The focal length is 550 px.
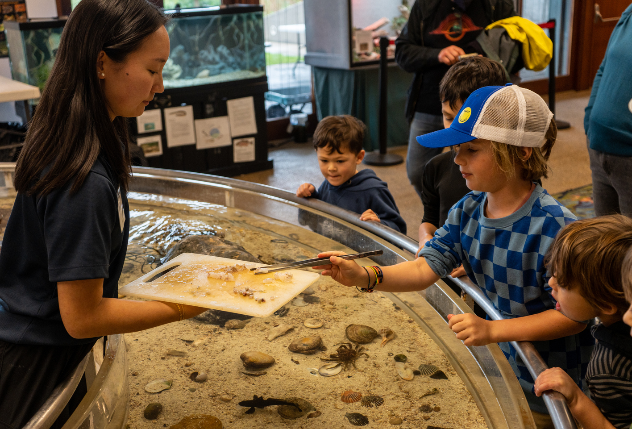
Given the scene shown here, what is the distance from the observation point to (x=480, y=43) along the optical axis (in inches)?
115

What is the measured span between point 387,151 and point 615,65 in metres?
4.20

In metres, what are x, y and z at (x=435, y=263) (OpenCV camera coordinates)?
(0.31, 0.13, 1.45)

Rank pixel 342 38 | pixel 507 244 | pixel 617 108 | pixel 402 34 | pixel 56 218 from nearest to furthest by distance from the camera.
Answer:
1. pixel 56 218
2. pixel 507 244
3. pixel 617 108
4. pixel 402 34
5. pixel 342 38

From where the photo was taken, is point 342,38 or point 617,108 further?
point 342,38

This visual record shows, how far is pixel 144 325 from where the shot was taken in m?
1.19

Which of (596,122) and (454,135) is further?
(596,122)

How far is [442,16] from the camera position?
10.1ft

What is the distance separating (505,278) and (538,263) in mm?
91

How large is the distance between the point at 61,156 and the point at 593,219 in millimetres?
1051

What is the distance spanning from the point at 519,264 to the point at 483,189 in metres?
0.20

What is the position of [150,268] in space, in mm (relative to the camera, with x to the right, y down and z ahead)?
(-599, 195, 2006)

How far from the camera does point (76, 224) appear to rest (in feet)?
3.35

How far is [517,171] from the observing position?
1.34 m

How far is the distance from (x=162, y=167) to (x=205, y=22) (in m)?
1.37

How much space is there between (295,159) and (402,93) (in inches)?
56.0

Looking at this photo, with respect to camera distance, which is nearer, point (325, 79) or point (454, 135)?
point (454, 135)

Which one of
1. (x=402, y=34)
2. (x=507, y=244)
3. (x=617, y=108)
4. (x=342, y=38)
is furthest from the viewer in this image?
(x=342, y=38)

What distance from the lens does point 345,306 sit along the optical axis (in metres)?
1.77

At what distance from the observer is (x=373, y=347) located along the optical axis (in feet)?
5.10

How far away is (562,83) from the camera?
8.44m

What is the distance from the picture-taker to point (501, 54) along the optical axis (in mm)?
2895

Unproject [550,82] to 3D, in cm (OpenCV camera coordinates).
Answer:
(275, -155, 651)
